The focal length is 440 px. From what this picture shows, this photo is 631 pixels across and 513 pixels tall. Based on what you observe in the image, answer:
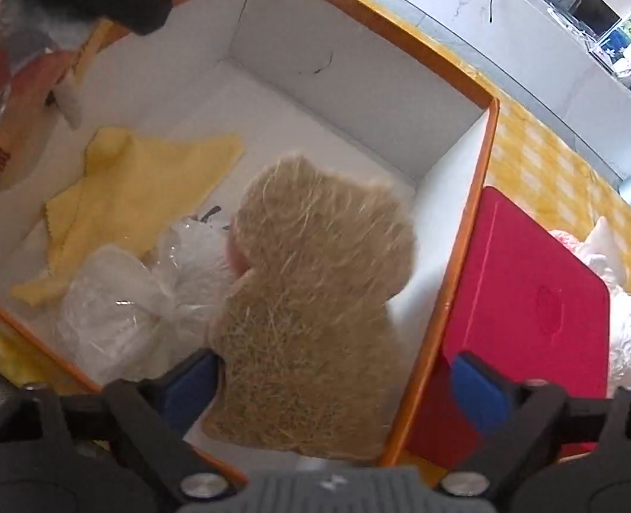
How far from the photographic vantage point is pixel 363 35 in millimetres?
294

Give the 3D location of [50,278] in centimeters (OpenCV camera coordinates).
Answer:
(-15.3, 1.3, 22.5)

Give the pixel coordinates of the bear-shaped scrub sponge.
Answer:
(314, 303)

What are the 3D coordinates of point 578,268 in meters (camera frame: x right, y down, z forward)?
(0.161, 0.008, 0.240)

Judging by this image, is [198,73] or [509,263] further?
[198,73]

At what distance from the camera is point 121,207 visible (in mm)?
258

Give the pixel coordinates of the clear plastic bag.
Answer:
(136, 303)

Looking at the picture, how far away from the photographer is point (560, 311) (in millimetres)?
216

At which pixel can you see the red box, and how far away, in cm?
(533, 297), 21.1 cm

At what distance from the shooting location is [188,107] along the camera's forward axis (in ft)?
1.056

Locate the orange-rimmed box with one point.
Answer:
(480, 159)

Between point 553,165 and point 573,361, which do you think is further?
point 553,165

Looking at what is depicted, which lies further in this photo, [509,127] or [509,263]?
[509,127]

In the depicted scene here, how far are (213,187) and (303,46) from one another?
13.4 centimetres

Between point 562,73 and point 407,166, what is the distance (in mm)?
1477

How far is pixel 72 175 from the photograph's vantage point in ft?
0.815

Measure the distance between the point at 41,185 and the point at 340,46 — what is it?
23.0 centimetres

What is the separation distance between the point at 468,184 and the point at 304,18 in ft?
0.590

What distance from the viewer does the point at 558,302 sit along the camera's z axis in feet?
0.715

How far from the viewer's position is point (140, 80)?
26.2 cm

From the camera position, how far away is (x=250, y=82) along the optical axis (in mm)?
357
